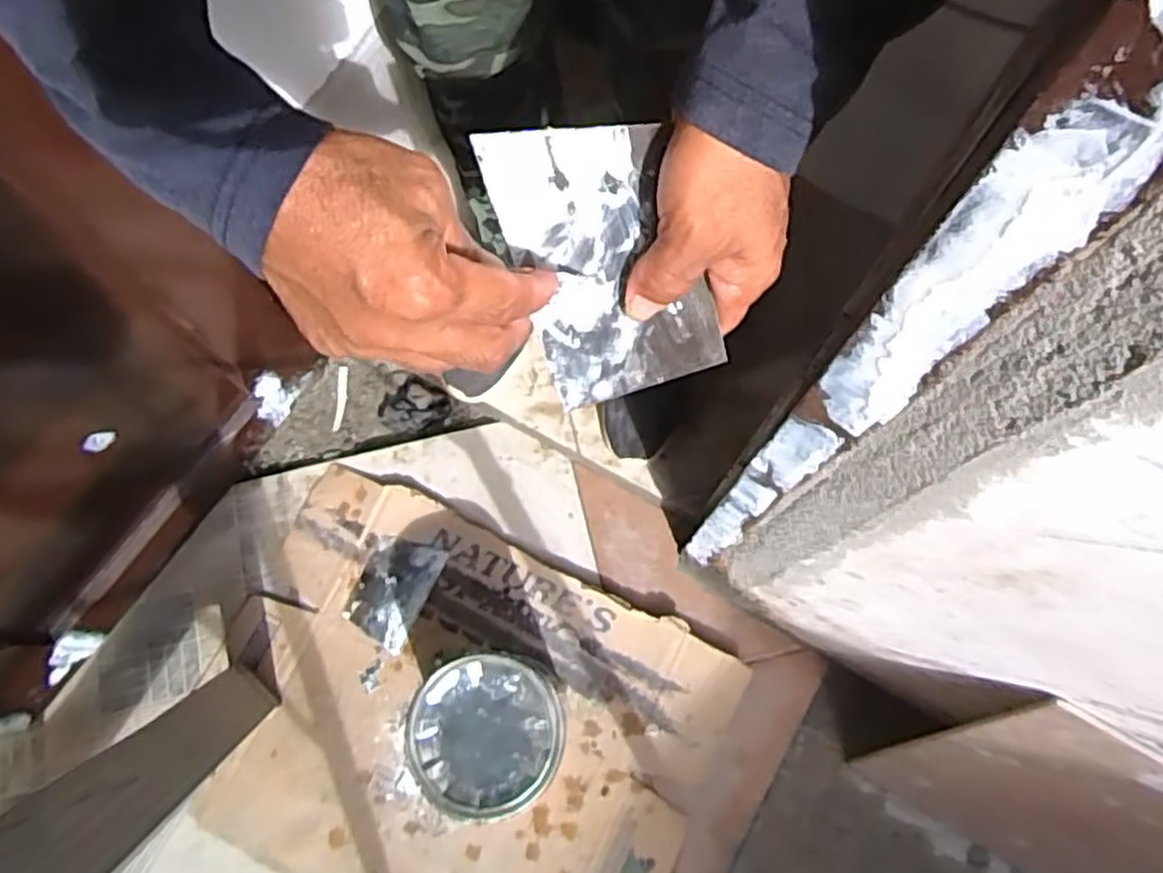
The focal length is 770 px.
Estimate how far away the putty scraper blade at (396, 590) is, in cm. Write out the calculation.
Edges: (436, 547), (385, 650)
Actual size ≈ 15.5 cm
Size in pixels = √((436 − 385)² + (650 − 547)²) = 115 px
Depth = focal length × actual size ÷ size in pixels = 770 × 15.5 ÷ 115 = 103.8 cm
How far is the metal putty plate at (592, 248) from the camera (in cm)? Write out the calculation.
Edges: (562, 127), (646, 389)
Actual size ≈ 13.5 cm
Size in pixels = √((646 − 562)² + (389 − 127)²) = 275 px
Depth = focal length × actual size ÷ size in pixels = 770 × 13.5 ÷ 275 = 37.8 cm
